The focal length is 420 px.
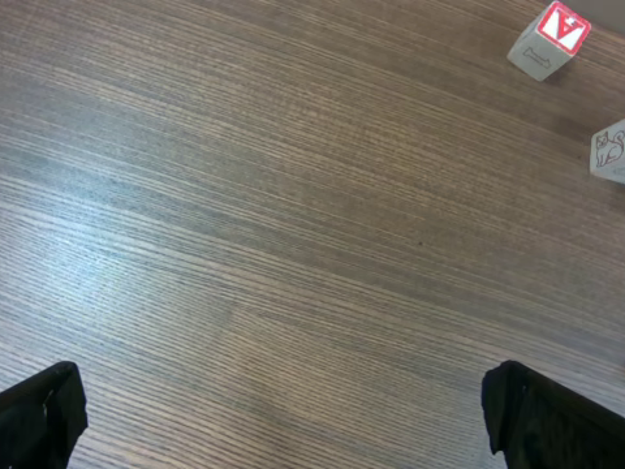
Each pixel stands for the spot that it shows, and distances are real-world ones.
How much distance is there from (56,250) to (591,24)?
1.306 ft

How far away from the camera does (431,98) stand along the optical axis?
0.285 metres

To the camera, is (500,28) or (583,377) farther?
(500,28)

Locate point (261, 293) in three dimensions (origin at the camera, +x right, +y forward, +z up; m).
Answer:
(-0.030, 0.240, -0.034)

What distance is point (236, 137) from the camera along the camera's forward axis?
257 millimetres

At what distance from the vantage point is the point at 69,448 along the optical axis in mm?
87

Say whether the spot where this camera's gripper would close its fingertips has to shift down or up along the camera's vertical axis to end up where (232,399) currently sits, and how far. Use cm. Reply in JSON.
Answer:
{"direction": "down", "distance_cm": 5.5}

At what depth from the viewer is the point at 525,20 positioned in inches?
12.26

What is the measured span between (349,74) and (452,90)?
71mm

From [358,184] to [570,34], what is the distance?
0.552 ft

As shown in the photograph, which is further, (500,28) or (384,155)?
(500,28)

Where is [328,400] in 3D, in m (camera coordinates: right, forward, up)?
(0.009, 0.234, -0.092)

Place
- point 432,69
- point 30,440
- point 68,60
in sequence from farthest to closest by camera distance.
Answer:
point 432,69 > point 68,60 > point 30,440

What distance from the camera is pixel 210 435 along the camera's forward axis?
0.722ft

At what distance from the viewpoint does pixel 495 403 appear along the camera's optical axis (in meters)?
0.098

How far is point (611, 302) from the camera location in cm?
27.6

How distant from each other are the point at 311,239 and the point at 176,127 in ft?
0.349

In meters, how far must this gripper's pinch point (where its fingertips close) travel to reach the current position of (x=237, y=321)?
0.145

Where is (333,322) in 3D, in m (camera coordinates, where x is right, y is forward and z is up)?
(0.012, 0.244, -0.050)

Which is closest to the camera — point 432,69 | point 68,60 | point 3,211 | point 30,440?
point 30,440

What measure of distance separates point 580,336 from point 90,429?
288 mm

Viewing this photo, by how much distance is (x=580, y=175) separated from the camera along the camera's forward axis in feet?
0.957

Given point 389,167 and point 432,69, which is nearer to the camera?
point 389,167

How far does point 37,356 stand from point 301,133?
194mm

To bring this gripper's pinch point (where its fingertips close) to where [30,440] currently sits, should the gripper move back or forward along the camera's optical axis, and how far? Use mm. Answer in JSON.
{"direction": "back", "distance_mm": 21}

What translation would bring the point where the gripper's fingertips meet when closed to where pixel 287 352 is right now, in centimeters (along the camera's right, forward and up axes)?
(-0.9, 14.1, -3.2)

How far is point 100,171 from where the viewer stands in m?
0.239
